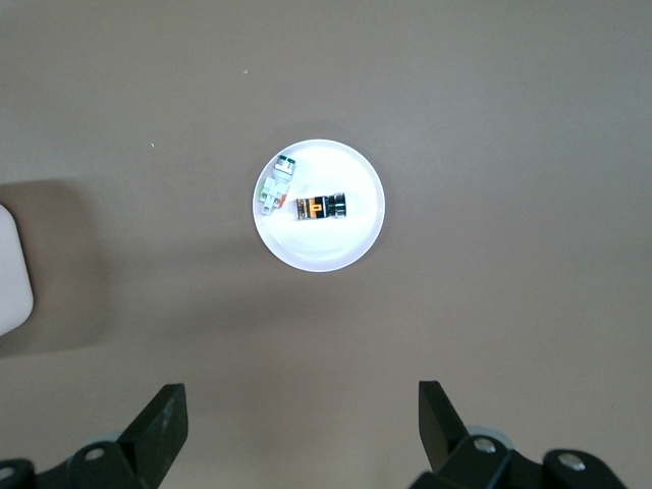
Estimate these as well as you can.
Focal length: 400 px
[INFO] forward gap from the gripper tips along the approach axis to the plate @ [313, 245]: 416 millimetres
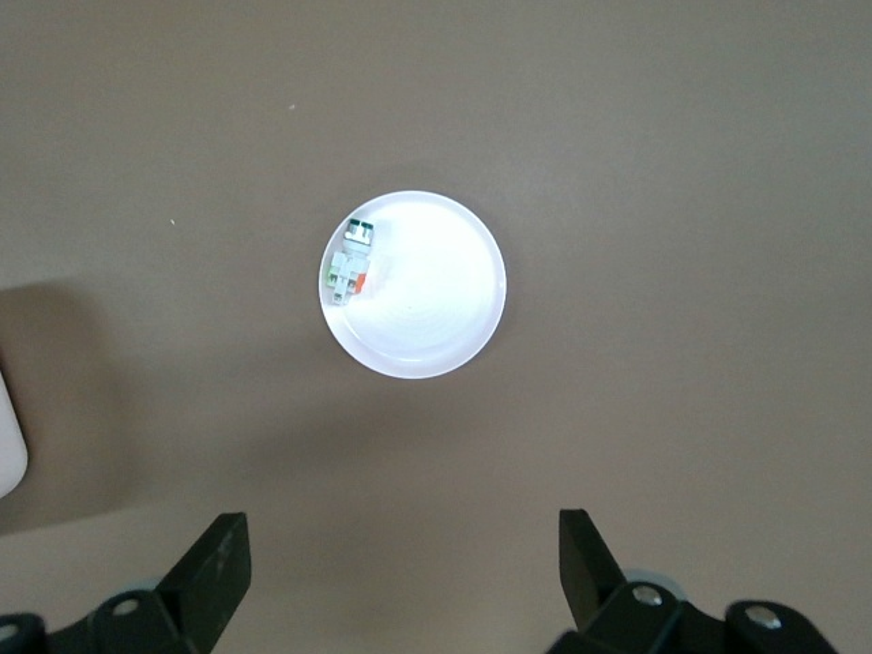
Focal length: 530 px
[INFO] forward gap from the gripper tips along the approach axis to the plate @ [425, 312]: 382 millimetres
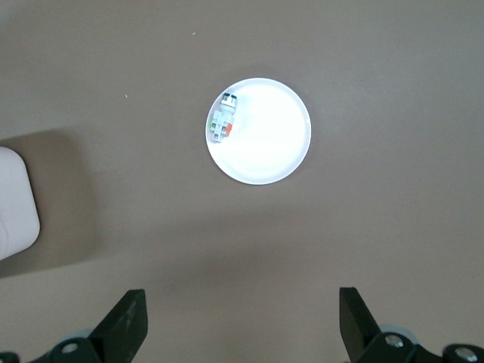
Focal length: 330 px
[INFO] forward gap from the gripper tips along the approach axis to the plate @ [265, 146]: 435 millimetres
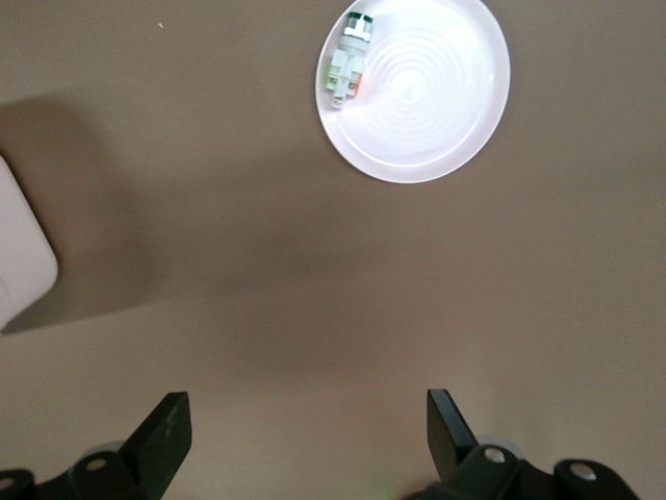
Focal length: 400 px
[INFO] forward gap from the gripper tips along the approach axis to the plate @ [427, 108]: 264 millimetres
